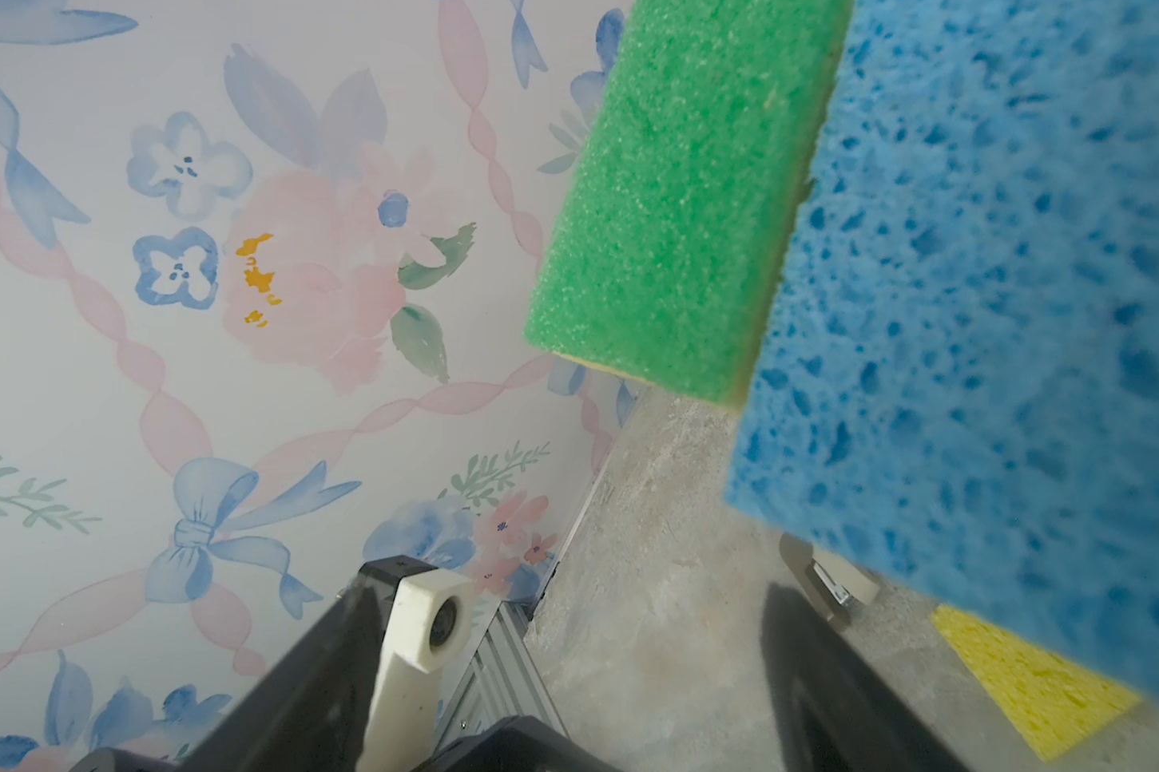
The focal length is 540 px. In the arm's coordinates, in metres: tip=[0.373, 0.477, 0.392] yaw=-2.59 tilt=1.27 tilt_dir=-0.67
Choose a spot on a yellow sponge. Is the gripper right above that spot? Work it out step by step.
Yellow sponge: pixel (1060, 704)
Where the gripper would land: (1061, 699)
Error right in the picture ≈ -0.001 m
Error up in the picture ≈ -0.002 m
Picture right, in the arm's axes = (cos(yaw), sin(yaw)) = (cos(-2.59), sin(-2.59)) = (-0.852, -0.524)
Picture up, in the arm's axes = (-sin(yaw), cos(yaw)) = (0.524, -0.852)
Move = error right × picture right + error up × picture up = -0.001 × (-0.852, -0.524) + (-0.002) × (0.524, -0.852) = (0.000, 0.002) m
New position = tip + move = (0.373, 0.477) + (0.000, 0.002) = (0.373, 0.479) m
Distance to move = √(0.000² + 0.002²) = 0.002 m
Lined up (within 0.02 m)? 0.002 < 0.02, so yes
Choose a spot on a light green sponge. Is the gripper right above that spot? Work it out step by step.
Light green sponge: pixel (660, 272)
Where the gripper would land: (1061, 699)
Error right in the picture ≈ 0.029 m, ignoring height (the point only appears left of the landing spot because of the viewpoint)
Error up in the picture ≈ 0.057 m
Picture right, in the arm's axes = (cos(yaw), sin(yaw)) = (cos(-2.59), sin(-2.59)) = (-0.852, -0.524)
Picture up, in the arm's axes = (-sin(yaw), cos(yaw)) = (0.524, -0.852)
Move = error right × picture right + error up × picture up = 0.029 × (-0.852, -0.524) + 0.057 × (0.524, -0.852) = (0.005, -0.064) m
New position = tip + move = (0.373, 0.477) + (0.005, -0.064) = (0.378, 0.413) m
Distance to move = √(0.005² + (-0.064)²) = 0.064 m
Lined up (within 0.02 m)? 0.064 ≥ 0.02, so no
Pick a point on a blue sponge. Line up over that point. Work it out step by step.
Blue sponge: pixel (1060, 415)
Where the gripper would land: (1061, 699)
Error right in the picture ≈ 0.076 m
Error up in the picture ≈ 0.009 m
Picture right, in the arm's axes = (cos(yaw), sin(yaw)) = (cos(-2.59), sin(-2.59)) = (-0.852, -0.524)
Picture up, in the arm's axes = (-sin(yaw), cos(yaw)) = (0.524, -0.852)
Move = error right × picture right + error up × picture up = 0.076 × (-0.852, -0.524) + 0.009 × (0.524, -0.852) = (-0.060, -0.047) m
New position = tip + move = (0.373, 0.477) + (-0.060, -0.047) = (0.313, 0.430) m
Distance to move = √((-0.060)² + (-0.047)²) = 0.076 m
Lined up before the move (within 0.02 m)? 0.076 ≥ 0.02, so no
